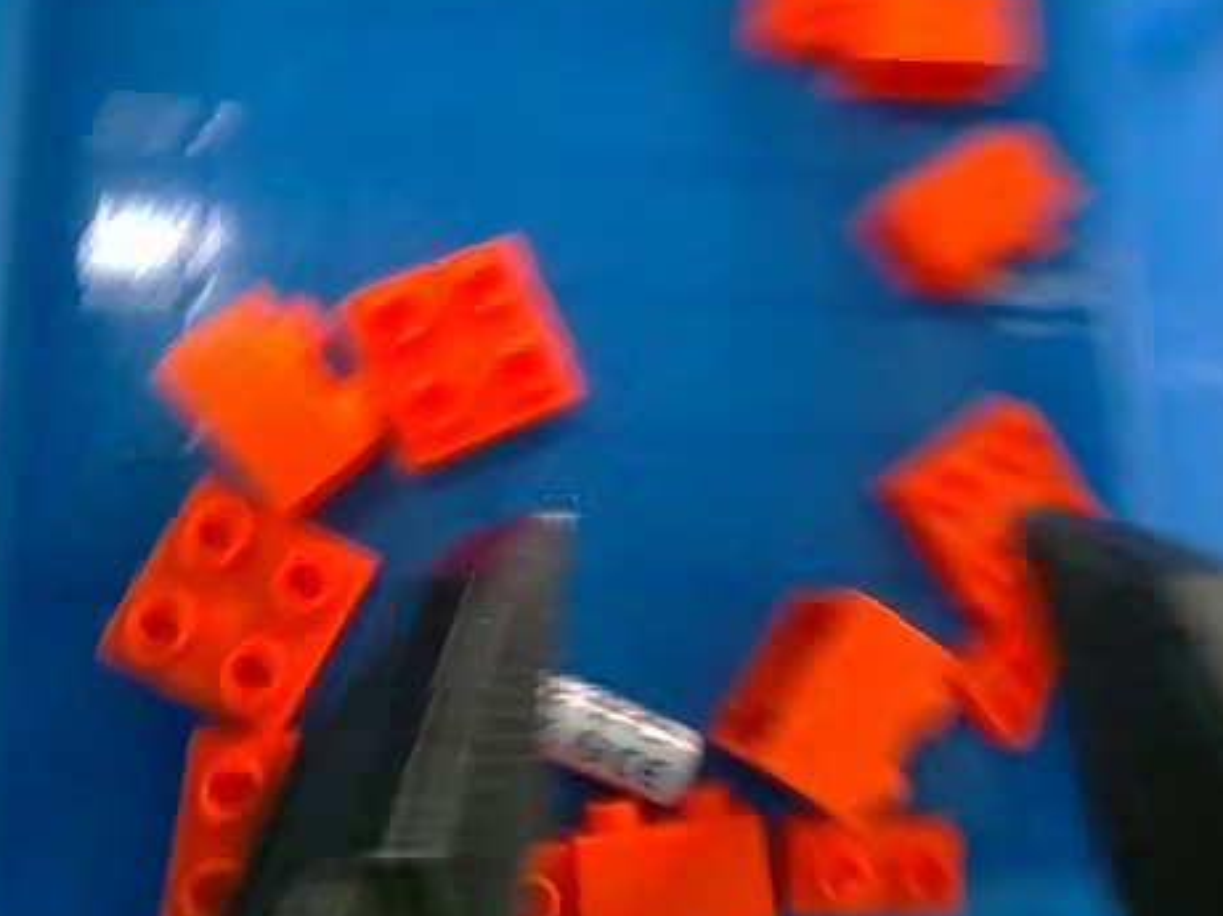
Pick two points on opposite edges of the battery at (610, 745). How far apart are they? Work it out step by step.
Physical span: about 1.2 cm
Edge pixels: (595, 780), (629, 702)
Span in the image = sqrt((629 - 595)^2 + (780 - 702)^2) = 85 px
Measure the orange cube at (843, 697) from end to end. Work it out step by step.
Physical span: about 2.9 cm
Edge pixels: (791, 787), (894, 613)
Span in the image = sqrt((894 - 791)^2 + (787 - 613)^2) = 202 px
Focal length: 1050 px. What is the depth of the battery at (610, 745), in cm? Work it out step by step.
Distance from the camera = focal length * physical span / span in the image = 1050 * 1.2 / 85 = 14.8 cm
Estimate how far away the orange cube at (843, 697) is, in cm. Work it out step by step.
Distance from the camera = focal length * physical span / span in the image = 1050 * 2.9 / 202 = 15.1 cm
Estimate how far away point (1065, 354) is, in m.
0.189
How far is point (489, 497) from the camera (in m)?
0.165
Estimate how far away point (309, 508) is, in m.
0.157
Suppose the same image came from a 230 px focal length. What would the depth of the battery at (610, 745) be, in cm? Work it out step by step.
Distance from the camera = focal length * physical span / span in the image = 230 * 1.2 / 85 = 3.2 cm
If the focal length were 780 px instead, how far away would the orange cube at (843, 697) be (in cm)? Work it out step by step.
Distance from the camera = focal length * physical span / span in the image = 780 * 2.9 / 202 = 11.2 cm
